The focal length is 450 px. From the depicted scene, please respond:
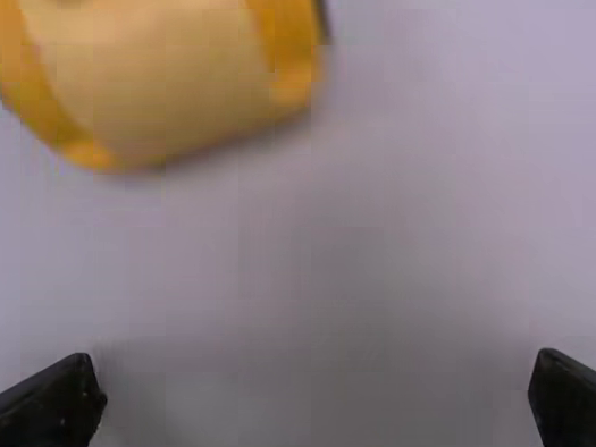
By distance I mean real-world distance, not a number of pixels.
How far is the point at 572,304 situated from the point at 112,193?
0.357 ft

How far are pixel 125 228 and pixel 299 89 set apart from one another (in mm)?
51

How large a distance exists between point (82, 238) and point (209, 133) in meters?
0.043

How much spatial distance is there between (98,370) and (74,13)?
0.074 m

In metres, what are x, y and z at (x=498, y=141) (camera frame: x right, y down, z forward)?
(0.047, -0.019, 0.102)

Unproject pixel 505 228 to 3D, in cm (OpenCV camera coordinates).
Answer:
(4.8, 0.1, 10.2)

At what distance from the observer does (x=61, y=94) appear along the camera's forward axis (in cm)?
6.9

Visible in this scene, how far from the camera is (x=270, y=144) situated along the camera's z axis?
102 mm

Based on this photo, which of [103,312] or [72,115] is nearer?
[72,115]

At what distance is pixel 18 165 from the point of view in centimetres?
10.2

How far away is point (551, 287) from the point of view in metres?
0.101

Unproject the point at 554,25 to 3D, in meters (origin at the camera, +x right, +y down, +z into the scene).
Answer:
(0.062, -0.048, 0.103)

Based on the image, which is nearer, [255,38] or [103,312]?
[255,38]

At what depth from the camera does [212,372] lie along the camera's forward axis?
0.330 ft

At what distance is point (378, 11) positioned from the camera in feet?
0.339

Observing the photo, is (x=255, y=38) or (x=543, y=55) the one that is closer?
(x=255, y=38)

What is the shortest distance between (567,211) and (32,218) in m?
0.123

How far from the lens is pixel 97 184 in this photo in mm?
102

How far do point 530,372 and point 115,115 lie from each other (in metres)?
0.102

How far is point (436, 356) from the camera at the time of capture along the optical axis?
10.1 cm

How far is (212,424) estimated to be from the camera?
10.0cm
